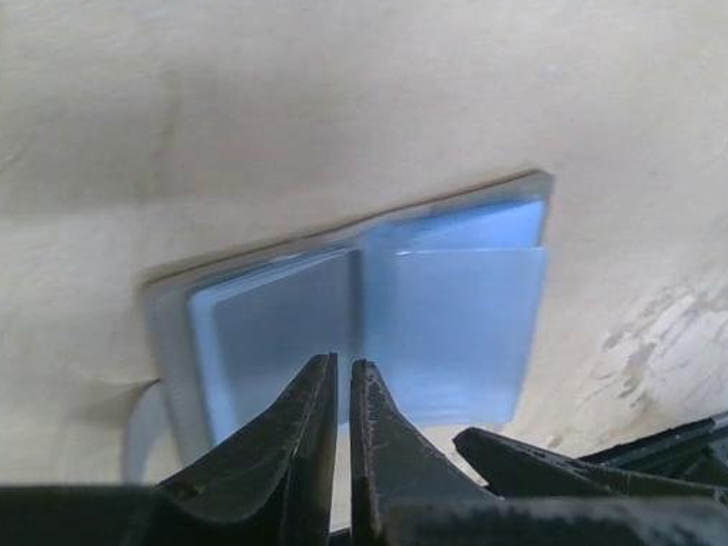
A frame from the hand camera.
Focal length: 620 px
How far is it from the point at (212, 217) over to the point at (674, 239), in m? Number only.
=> 0.257
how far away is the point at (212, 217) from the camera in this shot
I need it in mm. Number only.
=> 182
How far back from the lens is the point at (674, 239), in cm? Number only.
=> 32.7
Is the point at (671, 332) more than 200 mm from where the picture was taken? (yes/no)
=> yes
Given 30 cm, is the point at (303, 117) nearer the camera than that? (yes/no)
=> yes
